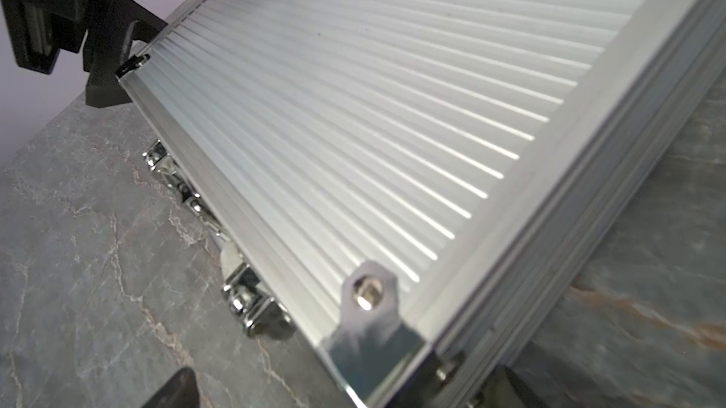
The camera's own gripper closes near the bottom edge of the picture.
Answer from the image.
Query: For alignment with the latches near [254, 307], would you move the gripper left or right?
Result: Confirmed: left.
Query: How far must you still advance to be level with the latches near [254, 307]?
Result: About 2.0 in along the axis.
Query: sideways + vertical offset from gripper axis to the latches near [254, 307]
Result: Move the gripper 1.4 in left and 0.9 in down.
